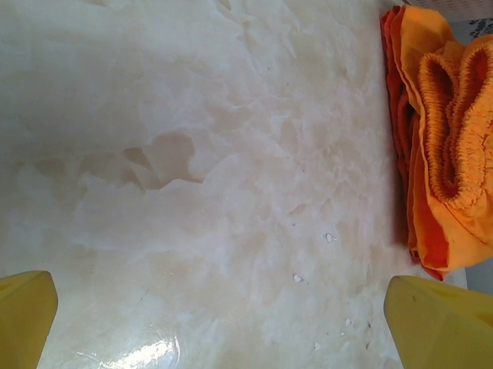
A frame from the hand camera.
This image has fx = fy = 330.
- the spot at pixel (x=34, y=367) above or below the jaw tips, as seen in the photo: Below
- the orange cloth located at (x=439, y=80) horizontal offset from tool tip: Right by 0.230 metres
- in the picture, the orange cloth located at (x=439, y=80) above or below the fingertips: Above
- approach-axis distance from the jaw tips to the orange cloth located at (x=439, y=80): 0.283 metres
